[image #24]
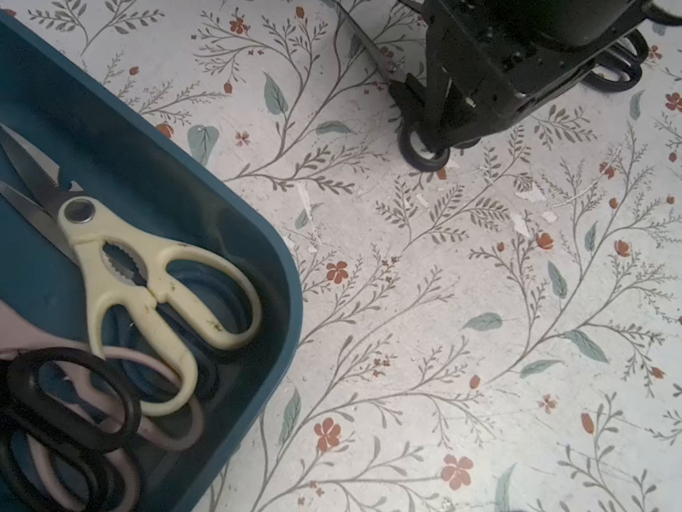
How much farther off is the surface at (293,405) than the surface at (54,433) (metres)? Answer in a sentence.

The gap is 0.054m.

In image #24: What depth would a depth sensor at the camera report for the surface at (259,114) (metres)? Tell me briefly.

Approximately 0.283m.

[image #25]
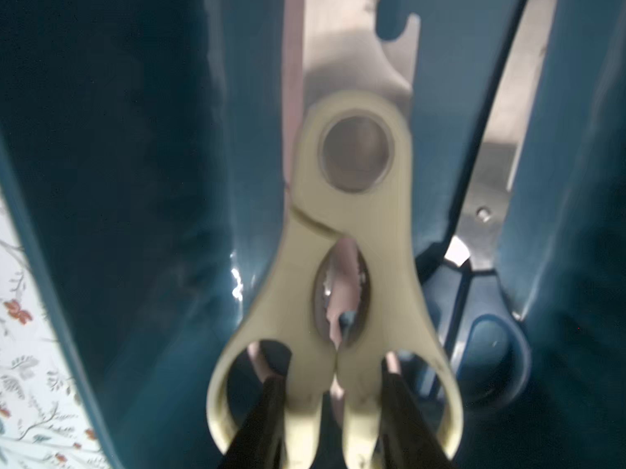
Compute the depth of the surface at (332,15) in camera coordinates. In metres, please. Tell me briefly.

Looks like 0.085m.

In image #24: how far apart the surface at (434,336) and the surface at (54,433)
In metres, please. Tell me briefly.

Around 0.205m, point to point.

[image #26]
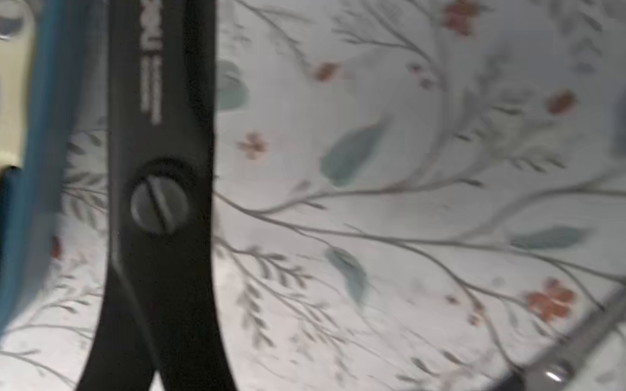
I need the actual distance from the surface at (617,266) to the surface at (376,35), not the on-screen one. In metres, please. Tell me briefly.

Just about 0.119m.

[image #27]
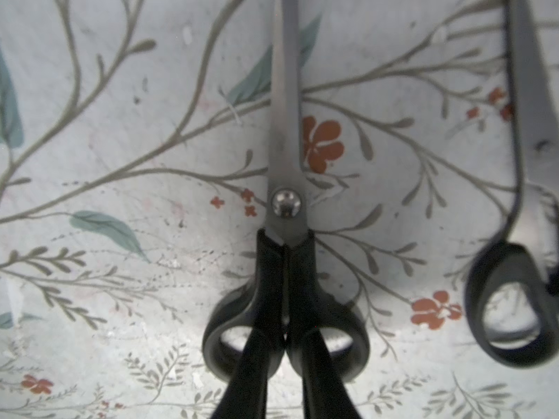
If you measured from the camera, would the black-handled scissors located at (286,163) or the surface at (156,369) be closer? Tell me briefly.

Closer: the black-handled scissors located at (286,163)

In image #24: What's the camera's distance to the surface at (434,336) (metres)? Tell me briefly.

Roughly 0.257m from the viewpoint.

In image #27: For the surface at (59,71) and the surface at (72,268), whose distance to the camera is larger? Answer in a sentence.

The surface at (72,268) is deeper.

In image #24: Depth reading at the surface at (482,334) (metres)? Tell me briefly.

0.265m from the camera.

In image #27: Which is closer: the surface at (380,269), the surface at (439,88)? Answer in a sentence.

The surface at (439,88) sits closer.

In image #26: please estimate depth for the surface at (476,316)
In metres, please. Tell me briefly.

Estimated at 0.223m.

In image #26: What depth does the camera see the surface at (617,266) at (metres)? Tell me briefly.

Looks like 0.229m.

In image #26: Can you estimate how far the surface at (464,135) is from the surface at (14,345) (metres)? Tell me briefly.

Roughly 0.201m.

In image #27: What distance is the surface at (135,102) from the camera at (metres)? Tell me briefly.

0.066m from the camera.

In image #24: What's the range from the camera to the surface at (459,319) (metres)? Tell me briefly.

Depth: 0.265m.

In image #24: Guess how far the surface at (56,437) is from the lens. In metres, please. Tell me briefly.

0.167m or so.

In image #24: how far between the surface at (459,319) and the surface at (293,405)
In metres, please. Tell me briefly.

Approximately 0.113m.

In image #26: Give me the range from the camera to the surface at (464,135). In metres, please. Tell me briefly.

Close to 0.224m.

